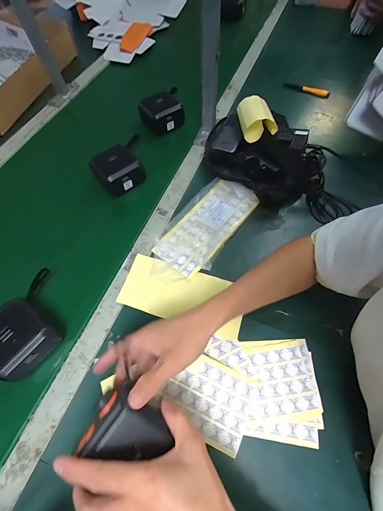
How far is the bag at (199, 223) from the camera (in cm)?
46.9
